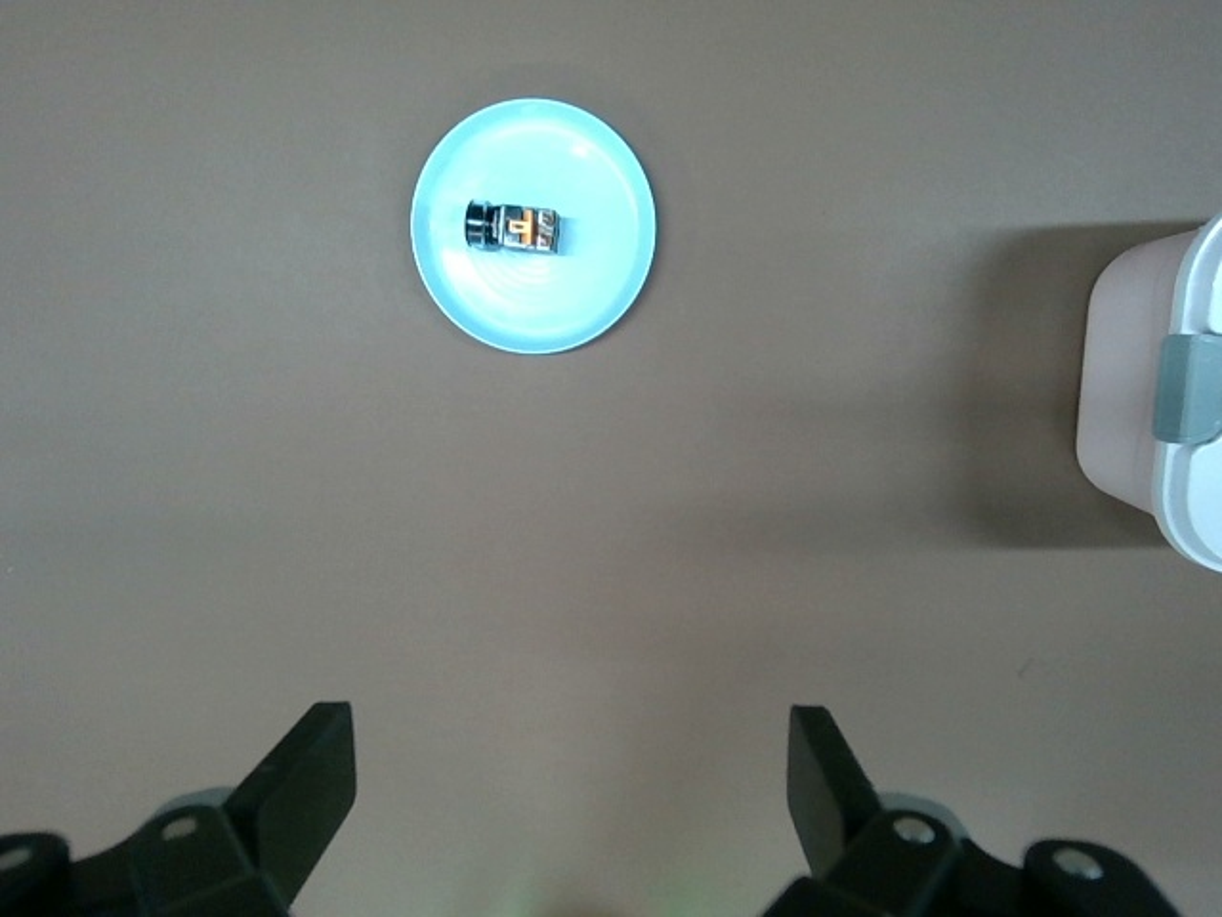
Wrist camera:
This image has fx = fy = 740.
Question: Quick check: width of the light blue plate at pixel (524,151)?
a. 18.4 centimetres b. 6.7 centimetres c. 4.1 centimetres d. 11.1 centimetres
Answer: a

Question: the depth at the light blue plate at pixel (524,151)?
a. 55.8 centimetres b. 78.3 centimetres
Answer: a

